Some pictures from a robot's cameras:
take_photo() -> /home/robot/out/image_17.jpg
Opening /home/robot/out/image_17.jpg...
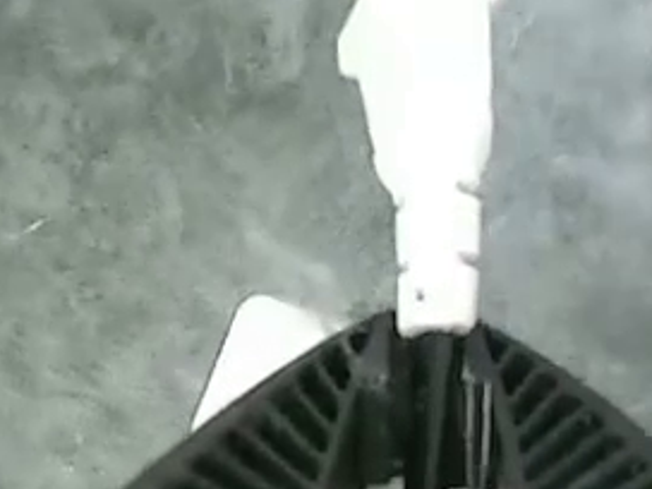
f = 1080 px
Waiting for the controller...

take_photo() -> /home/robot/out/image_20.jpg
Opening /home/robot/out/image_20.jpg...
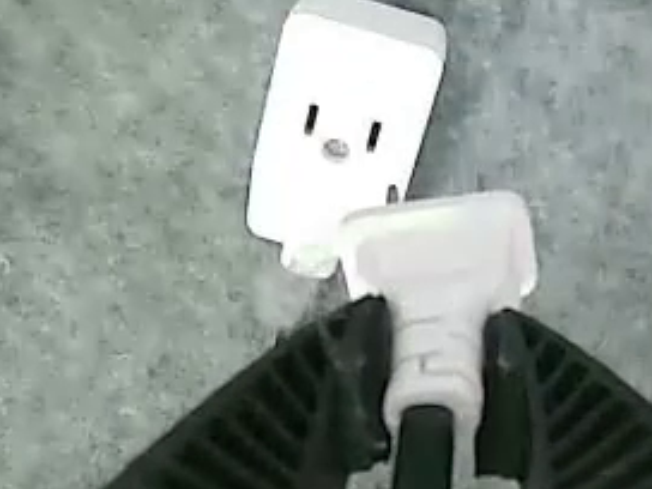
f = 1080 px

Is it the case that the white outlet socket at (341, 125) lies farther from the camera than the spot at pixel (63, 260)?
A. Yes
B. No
B. No
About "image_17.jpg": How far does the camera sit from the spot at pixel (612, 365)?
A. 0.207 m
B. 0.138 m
A. 0.207 m
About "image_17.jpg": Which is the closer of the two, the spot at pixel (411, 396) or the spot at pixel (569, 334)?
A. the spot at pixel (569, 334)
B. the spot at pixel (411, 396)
B. the spot at pixel (411, 396)
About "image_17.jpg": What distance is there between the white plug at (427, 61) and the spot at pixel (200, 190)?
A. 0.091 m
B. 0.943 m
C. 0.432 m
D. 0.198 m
A. 0.091 m
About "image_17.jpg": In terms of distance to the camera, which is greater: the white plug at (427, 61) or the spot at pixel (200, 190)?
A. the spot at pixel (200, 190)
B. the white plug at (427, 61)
A. the spot at pixel (200, 190)
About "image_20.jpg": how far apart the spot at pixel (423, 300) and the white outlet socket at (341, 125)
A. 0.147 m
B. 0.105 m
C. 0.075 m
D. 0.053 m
C. 0.075 m
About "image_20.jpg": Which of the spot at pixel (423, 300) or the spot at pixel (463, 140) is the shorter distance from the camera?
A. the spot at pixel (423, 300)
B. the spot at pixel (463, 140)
A. the spot at pixel (423, 300)
